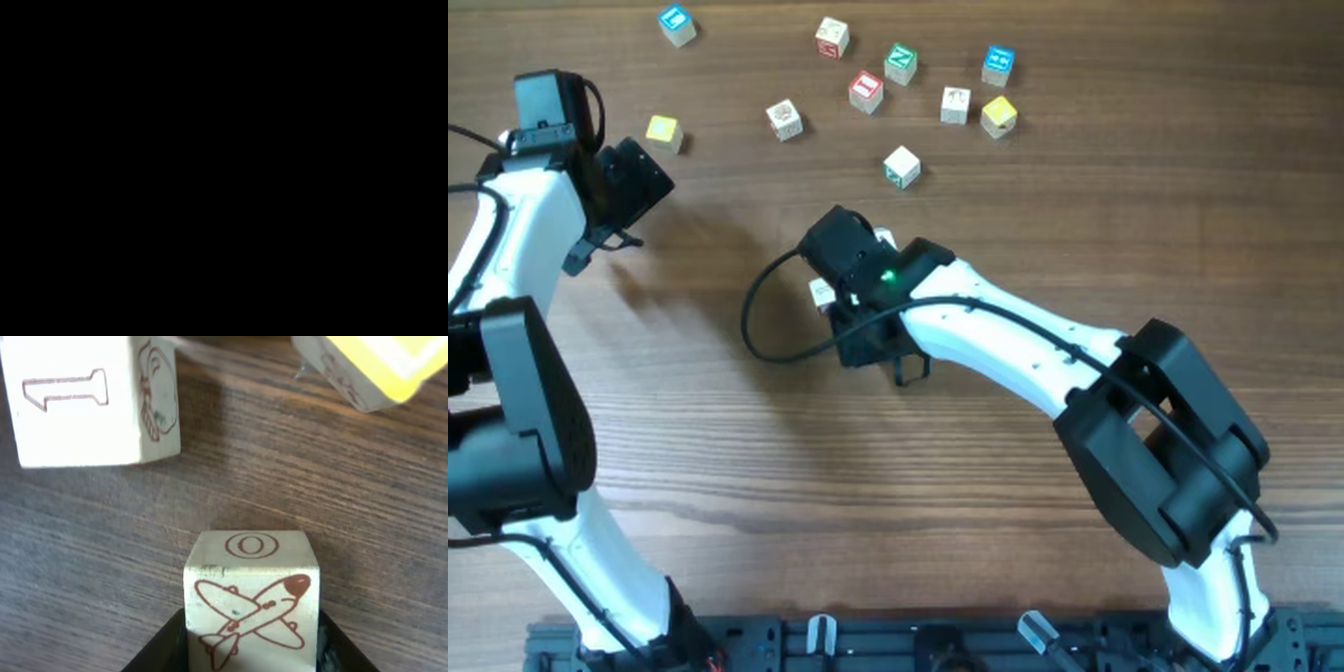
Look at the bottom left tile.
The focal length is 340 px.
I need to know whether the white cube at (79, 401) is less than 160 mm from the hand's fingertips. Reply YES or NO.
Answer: YES
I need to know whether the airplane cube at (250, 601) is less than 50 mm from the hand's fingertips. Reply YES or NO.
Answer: YES
